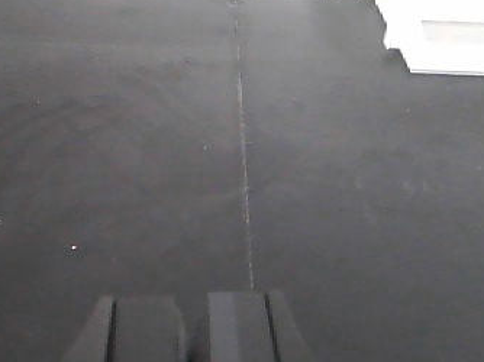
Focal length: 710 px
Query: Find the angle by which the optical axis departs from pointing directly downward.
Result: 57°
